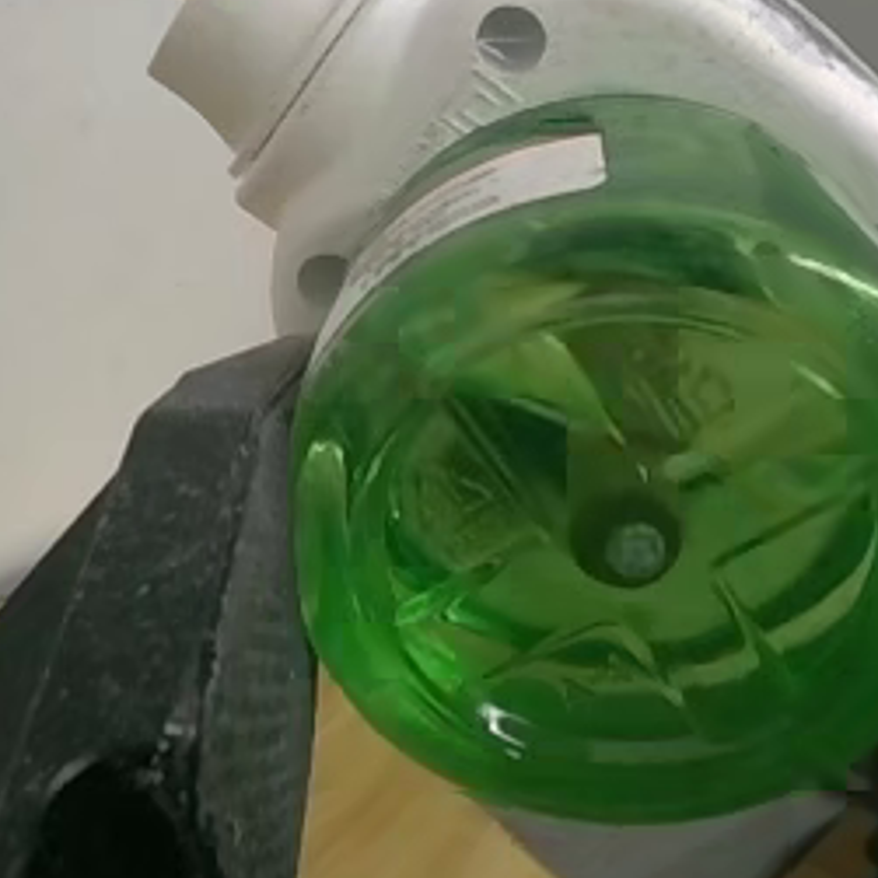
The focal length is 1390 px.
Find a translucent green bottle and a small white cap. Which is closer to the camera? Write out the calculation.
Translucent green bottle: at (645, 494), depth: about 8.4 cm
Small white cap: at (236, 50), depth: about 10.7 cm
Depths: 8.4 < 10.7
Closer: translucent green bottle
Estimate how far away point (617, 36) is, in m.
0.102
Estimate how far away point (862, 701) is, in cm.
8.5
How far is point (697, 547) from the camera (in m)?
0.085
